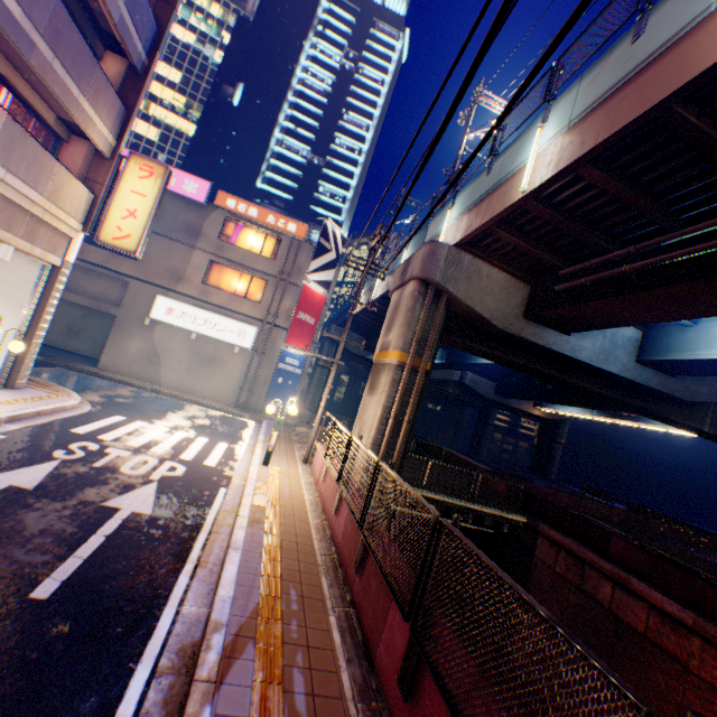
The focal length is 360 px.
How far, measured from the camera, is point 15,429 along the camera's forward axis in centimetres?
899

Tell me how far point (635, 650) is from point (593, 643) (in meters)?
1.53

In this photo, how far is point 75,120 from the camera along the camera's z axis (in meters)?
10.3

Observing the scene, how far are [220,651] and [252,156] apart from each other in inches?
2273

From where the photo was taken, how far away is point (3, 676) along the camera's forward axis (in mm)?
3320

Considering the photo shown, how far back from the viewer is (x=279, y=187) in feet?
168

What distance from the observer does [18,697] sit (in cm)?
319

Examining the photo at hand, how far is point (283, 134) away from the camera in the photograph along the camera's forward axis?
51406 millimetres

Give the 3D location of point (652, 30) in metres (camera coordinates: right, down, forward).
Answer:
(5.39, -6.01, 6.57)

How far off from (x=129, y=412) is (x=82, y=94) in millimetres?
10430

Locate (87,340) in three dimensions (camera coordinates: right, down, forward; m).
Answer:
(-18.78, -1.28, 24.89)

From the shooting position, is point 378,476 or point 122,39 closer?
point 378,476

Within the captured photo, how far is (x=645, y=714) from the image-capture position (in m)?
1.69

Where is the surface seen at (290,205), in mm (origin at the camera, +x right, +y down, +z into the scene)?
(-9719, -21928, 51406)

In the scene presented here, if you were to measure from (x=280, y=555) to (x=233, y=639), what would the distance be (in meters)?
2.27

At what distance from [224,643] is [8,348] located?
498 inches

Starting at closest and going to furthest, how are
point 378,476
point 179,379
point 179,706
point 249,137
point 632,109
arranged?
point 179,706
point 378,476
point 632,109
point 179,379
point 249,137

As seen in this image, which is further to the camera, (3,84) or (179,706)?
(3,84)

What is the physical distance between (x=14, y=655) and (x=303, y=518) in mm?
5513

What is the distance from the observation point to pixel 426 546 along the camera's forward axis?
3.90 metres

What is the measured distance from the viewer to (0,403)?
9.84 m

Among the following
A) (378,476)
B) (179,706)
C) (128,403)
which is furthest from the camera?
(128,403)
